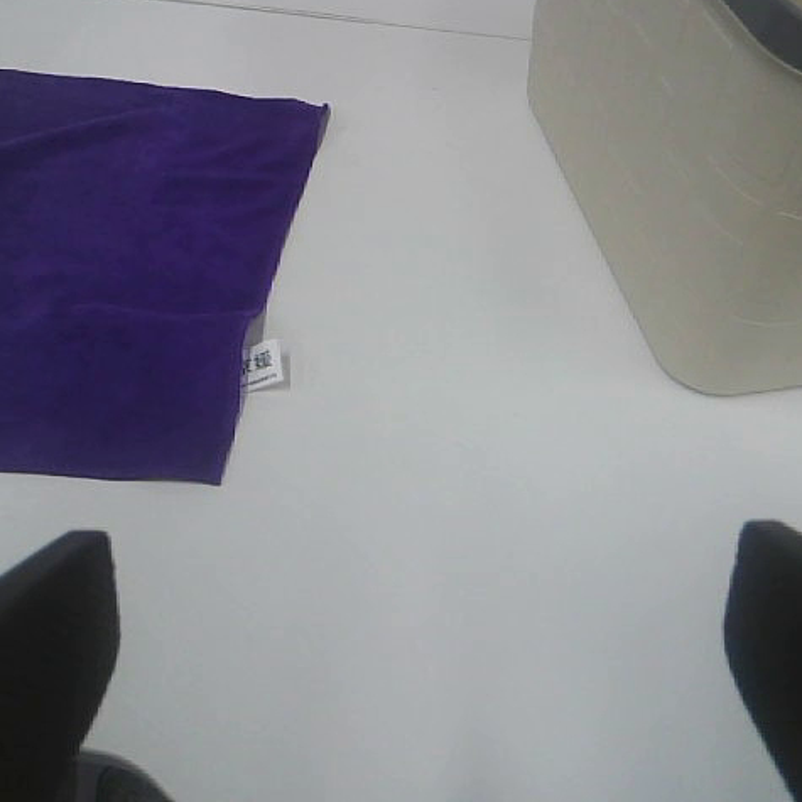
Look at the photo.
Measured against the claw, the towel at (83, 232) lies left.
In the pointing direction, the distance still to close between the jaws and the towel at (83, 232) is 402 mm.
